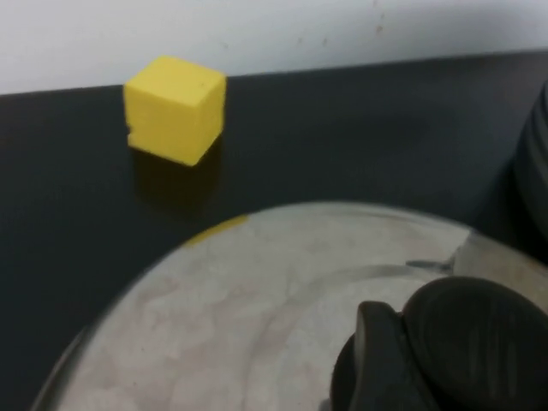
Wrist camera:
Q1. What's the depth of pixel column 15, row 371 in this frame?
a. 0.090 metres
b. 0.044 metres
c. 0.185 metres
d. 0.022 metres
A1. c. 0.185 metres

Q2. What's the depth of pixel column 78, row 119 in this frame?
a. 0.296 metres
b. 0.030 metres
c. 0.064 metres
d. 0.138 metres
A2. a. 0.296 metres

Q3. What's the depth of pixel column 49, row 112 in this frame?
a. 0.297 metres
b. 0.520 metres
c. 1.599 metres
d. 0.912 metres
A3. a. 0.297 metres

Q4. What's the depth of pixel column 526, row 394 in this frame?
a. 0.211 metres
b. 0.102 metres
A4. b. 0.102 metres

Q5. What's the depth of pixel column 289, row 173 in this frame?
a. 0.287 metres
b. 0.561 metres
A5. a. 0.287 metres

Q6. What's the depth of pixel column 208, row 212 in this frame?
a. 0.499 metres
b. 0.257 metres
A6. b. 0.257 metres

